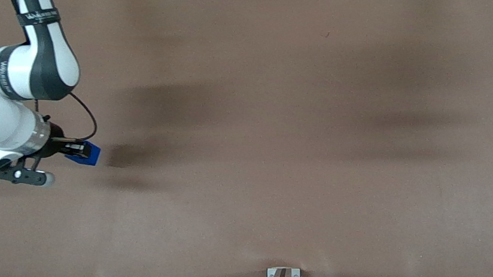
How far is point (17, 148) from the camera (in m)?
0.707
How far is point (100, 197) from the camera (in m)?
1.041
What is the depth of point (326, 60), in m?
1.164
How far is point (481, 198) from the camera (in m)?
1.020
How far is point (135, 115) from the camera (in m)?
1.121
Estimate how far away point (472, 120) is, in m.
1.096
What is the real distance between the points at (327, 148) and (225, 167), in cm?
28.0
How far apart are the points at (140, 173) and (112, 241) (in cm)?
17.8
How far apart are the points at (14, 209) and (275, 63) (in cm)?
79.7
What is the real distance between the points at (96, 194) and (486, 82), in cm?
112.4
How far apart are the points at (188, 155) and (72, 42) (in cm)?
51.9
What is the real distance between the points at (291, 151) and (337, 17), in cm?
43.9
